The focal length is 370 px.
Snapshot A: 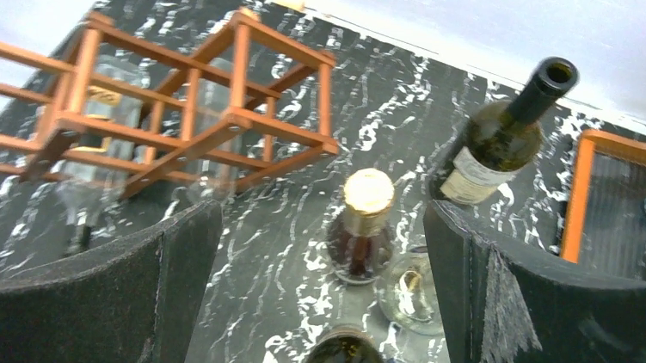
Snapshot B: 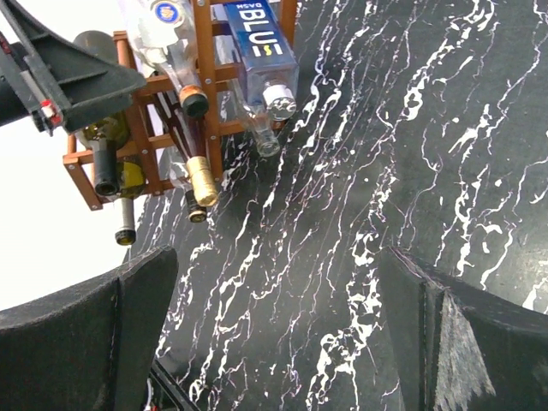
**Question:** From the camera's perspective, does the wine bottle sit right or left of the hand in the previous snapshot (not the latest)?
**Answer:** Right

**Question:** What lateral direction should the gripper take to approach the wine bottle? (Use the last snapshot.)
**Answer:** Left

